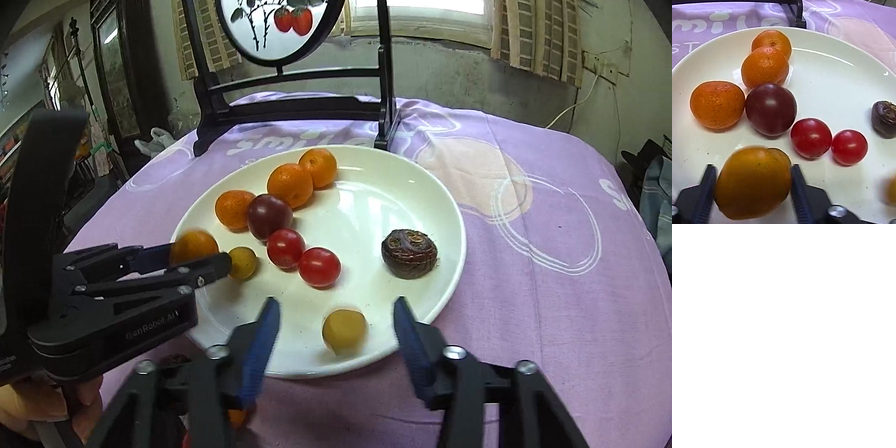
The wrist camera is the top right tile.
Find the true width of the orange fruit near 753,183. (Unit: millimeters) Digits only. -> 38
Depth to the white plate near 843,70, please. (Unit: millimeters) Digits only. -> 237
